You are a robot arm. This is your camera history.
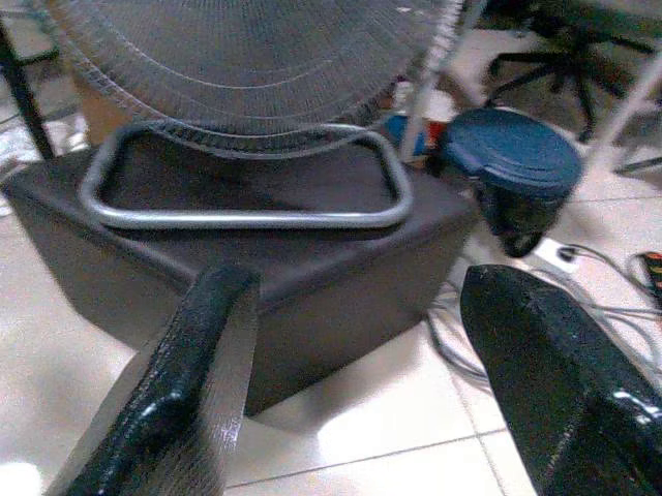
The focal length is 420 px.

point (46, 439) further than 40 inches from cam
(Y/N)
N

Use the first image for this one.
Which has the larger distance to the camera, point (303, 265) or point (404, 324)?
point (404, 324)

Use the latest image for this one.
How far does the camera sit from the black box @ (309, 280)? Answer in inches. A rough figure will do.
approx. 20 inches

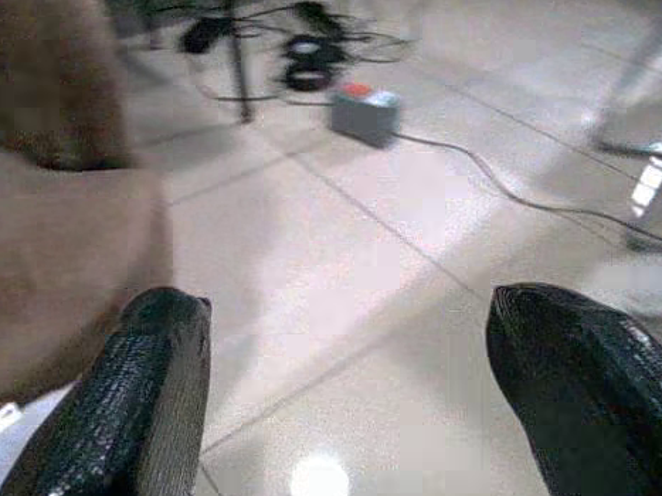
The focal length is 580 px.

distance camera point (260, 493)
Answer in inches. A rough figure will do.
approx. 31 inches

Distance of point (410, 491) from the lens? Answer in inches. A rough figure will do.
approx. 31 inches

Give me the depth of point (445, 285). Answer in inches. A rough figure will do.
approx. 42 inches

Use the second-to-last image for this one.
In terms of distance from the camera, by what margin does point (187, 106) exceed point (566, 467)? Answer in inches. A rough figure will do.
approx. 15 inches

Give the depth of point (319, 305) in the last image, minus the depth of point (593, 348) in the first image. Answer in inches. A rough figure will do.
38 inches

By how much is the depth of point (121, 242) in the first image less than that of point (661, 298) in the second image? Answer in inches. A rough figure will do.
16 inches

